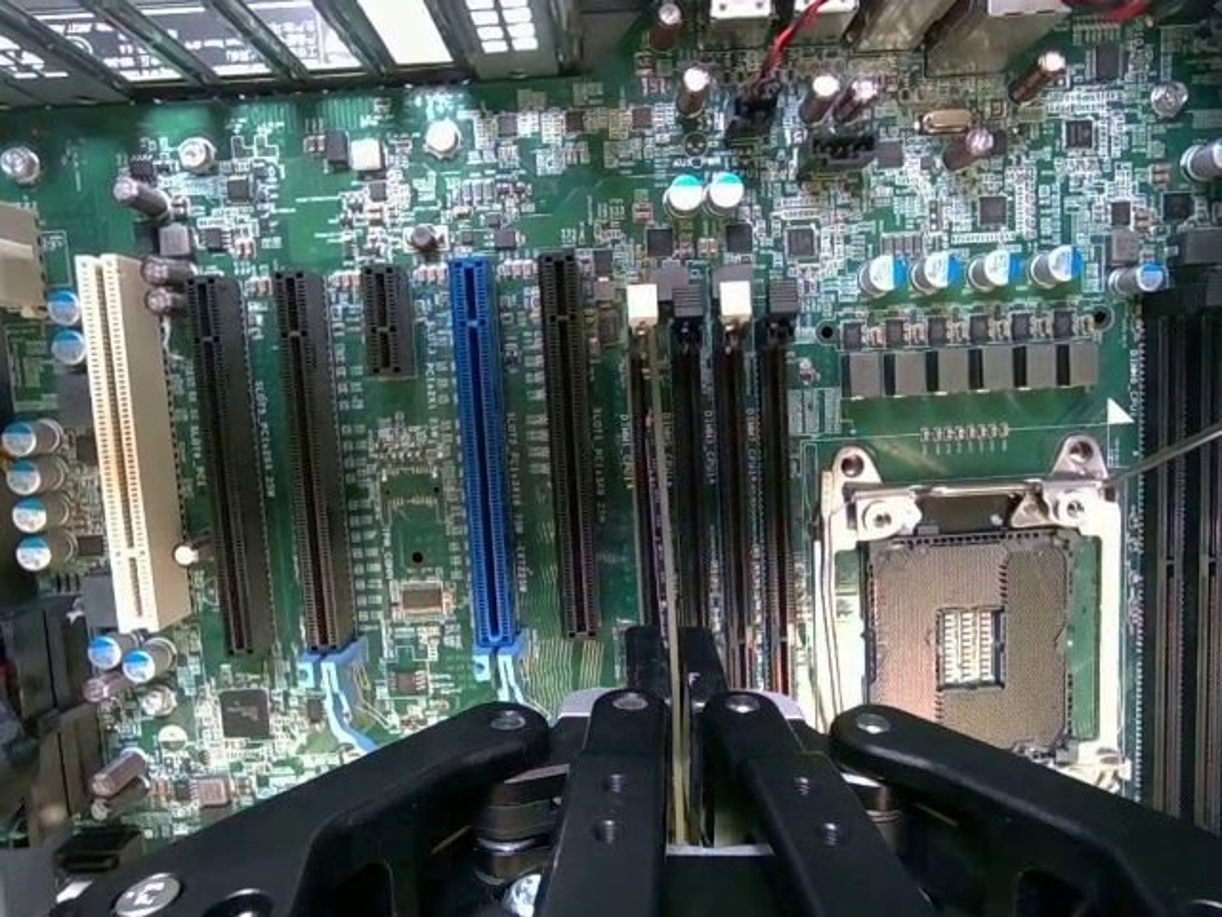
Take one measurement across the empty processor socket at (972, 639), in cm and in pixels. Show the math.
True span ≈ 4.8 cm
Endpoints: (873, 639), (1064, 639)
Span in the image = 1064 - 873 = 191 px
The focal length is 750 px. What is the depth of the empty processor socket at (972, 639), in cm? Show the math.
Distance = focal length × true span / span in the image = 750 × 4.8 / 191 = 18.8 cm
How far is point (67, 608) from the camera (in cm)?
18.0
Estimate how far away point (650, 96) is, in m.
0.176
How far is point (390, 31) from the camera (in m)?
0.153
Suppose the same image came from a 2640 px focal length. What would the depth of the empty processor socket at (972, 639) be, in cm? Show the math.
Distance = focal length × true span / span in the image = 2640 × 4.8 / 191 = 66.3 cm
